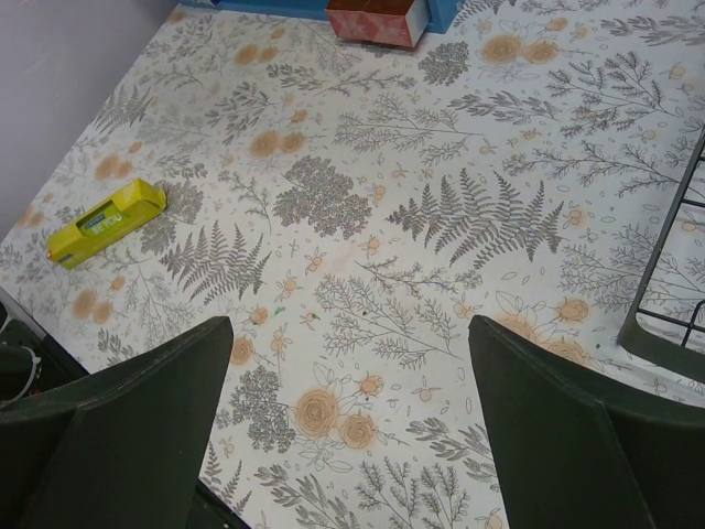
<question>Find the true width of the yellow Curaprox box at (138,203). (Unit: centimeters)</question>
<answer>Around 4.9 centimeters across.</answer>
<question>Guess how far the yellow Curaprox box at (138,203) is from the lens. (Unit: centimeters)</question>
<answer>Approximately 52.8 centimeters.</answer>
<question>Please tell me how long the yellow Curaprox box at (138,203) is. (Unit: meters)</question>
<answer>I'd say 0.166 meters.</answer>
